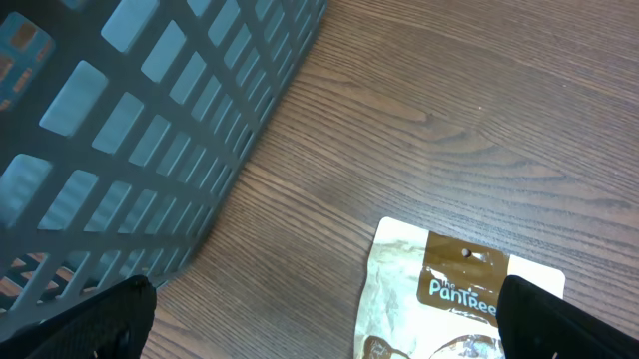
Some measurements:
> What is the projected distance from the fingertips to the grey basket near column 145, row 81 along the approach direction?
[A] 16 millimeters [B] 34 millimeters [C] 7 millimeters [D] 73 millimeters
[D]
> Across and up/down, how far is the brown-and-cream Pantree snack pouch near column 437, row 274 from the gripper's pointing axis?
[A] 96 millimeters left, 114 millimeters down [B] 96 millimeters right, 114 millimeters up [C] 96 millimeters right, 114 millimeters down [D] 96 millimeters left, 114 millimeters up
[C]
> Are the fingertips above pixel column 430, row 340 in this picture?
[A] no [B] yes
[B]
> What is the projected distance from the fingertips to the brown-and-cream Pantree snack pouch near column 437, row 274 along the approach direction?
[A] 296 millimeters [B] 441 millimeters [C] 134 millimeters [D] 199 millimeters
[C]
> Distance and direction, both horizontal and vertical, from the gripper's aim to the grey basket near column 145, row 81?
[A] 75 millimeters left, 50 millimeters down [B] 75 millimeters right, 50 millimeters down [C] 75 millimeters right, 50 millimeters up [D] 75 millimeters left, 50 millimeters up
[D]
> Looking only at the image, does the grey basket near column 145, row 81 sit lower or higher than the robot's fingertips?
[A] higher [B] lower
[A]
